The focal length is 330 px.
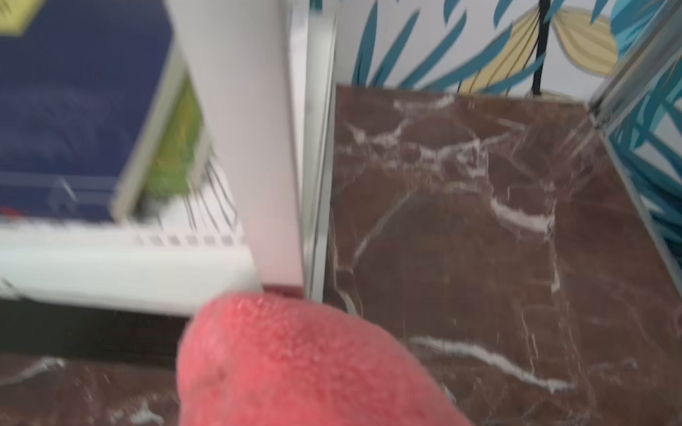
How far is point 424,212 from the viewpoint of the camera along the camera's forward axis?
0.360 metres

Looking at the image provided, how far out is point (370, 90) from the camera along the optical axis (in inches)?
18.37

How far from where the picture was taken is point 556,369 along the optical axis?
286mm

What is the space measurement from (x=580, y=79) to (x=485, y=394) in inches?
17.35

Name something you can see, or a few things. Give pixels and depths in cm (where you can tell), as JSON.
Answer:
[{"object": "bookshelf", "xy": [224, 101]}, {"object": "cloth", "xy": [316, 402], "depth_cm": 5.9}]

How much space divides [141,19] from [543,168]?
423 millimetres

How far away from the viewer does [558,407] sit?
27.0 centimetres

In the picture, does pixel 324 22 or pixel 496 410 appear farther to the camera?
pixel 496 410

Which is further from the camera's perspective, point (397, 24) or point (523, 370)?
point (397, 24)

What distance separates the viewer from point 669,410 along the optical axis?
27.6cm

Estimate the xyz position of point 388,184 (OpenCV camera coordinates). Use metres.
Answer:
(0.052, -0.031, 0.378)

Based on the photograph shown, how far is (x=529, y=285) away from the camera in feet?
1.062

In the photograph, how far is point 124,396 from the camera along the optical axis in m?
0.248

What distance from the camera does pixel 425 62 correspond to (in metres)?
0.474

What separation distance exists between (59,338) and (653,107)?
70.4 cm

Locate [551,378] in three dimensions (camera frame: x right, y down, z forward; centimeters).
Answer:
(17.1, 12.6, 28.2)

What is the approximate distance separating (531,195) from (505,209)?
0.039m
